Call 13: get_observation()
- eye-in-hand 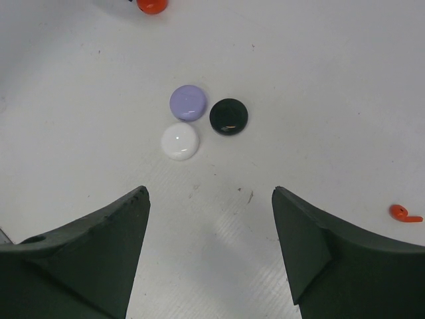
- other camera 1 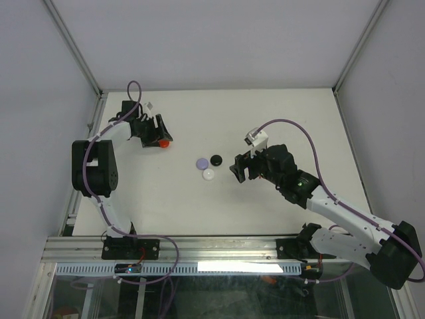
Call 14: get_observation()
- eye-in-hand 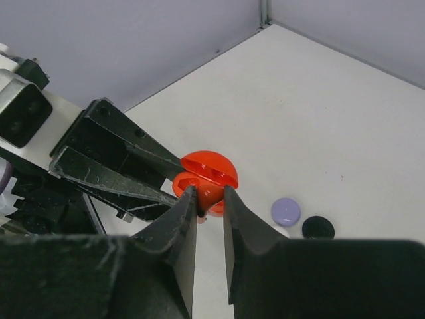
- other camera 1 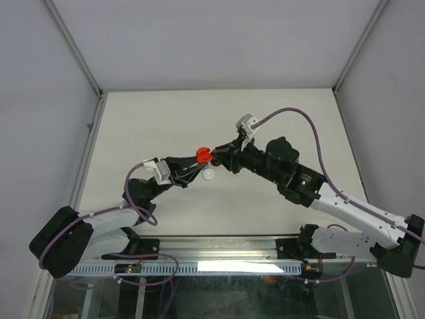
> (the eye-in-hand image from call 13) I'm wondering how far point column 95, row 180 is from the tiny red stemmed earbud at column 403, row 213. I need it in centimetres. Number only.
36.9
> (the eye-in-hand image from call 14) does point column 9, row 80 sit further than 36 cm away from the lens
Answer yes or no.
No.
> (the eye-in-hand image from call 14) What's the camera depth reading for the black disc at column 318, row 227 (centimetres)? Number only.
40.9
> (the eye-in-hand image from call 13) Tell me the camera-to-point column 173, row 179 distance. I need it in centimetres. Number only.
32.7
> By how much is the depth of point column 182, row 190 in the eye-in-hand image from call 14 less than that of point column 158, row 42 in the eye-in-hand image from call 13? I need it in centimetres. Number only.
19.8
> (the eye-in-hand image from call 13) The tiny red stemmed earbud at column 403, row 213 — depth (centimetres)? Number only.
27.8
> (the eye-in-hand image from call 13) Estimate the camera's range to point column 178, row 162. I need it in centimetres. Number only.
33.3
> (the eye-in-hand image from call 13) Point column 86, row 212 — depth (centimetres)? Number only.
32.7
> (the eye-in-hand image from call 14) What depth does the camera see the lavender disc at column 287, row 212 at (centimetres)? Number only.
43.1
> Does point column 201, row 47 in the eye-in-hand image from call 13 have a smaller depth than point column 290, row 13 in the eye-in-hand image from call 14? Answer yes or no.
Yes.
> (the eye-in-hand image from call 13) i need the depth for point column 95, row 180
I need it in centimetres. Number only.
33.9
